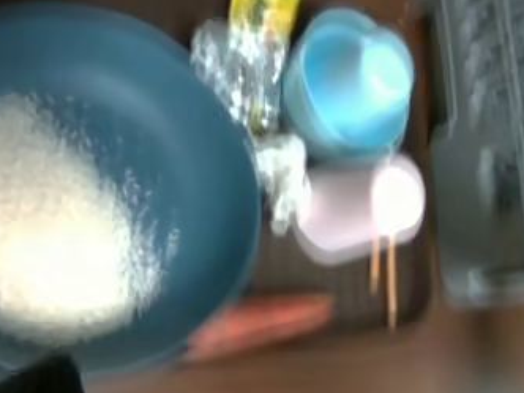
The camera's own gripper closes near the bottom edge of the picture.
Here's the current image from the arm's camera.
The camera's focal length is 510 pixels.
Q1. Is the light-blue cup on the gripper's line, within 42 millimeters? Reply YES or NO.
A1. YES

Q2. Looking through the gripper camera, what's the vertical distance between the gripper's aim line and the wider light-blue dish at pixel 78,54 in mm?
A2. up 15

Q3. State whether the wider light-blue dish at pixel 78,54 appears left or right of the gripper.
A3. left

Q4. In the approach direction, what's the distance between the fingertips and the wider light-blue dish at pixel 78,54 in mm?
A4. 263

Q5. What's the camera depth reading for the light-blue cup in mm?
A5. 376

